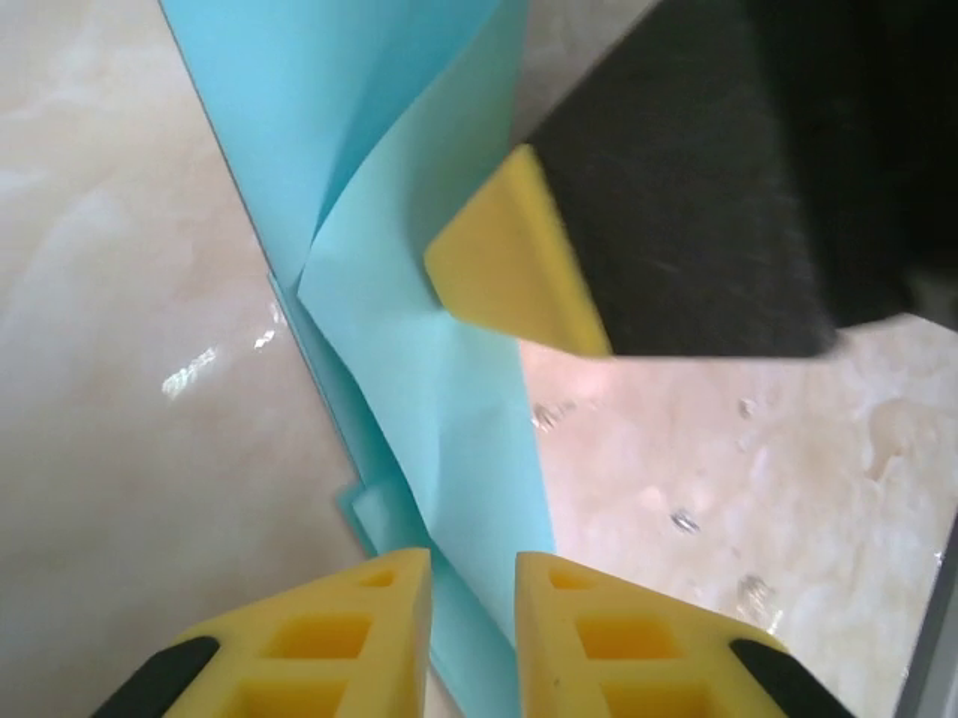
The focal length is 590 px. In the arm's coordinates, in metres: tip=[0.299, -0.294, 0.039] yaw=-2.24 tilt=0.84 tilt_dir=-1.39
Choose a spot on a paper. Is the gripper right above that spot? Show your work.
Paper: at (361, 112)
Going straight down, the gripper lands at: (398, 556)
Offset right in the image ≈ -0.012 m
Offset up in the image ≈ 0.086 m
Image right, in the arm's axes = (cos(yaw), sin(yaw)) = (cos(-2.24), sin(-2.24)) = (-0.620, -0.784)
Image up, in the arm's axes = (-sin(yaw), cos(yaw)) = (0.784, -0.620)
Move = offset right * image right + offset up * image up = -0.012 * (-0.620, -0.784) + 0.086 * (0.784, -0.620) = (0.075, -0.044) m
New position = tip + move = (0.299, -0.294) + (0.075, -0.044) = (0.374, -0.338) m
Length of the move = sqrt(0.075^2 + (-0.044)^2) = 0.087 m
Lined up (within 0.02 m)? 0.087 >= 0.02, so no
